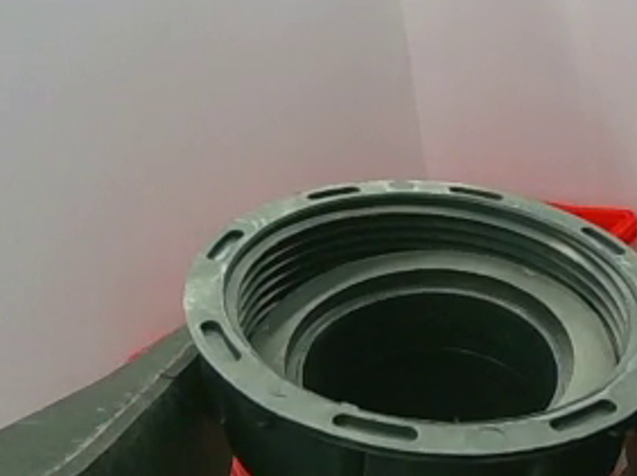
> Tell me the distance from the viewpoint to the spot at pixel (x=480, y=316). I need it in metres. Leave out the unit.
0.143
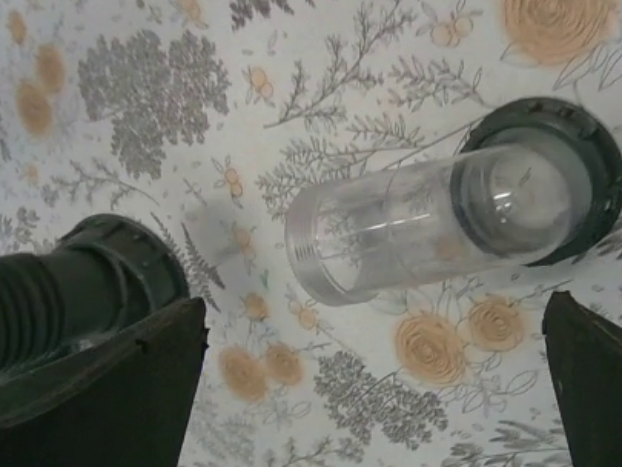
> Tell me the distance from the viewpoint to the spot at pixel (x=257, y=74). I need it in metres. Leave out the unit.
0.316
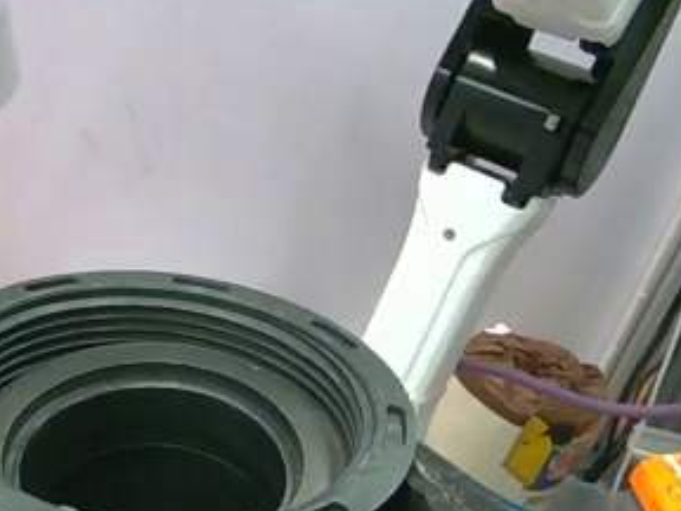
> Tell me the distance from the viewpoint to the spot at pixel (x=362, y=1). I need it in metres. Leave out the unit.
0.731
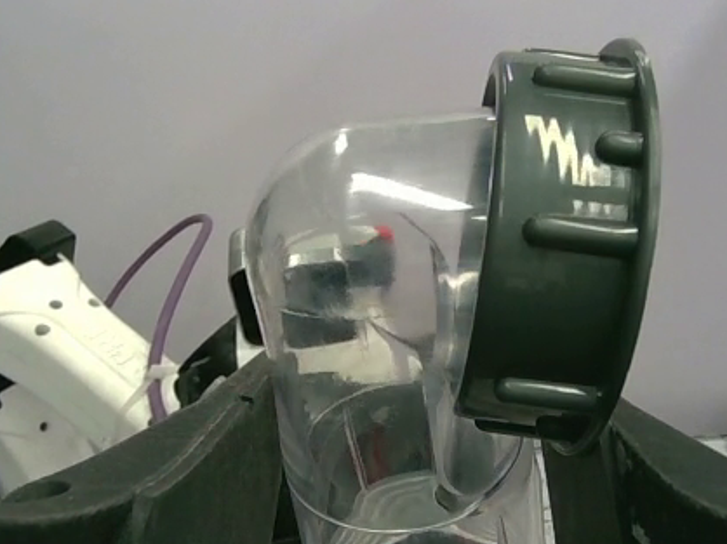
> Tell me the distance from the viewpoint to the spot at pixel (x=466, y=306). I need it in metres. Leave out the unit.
0.095
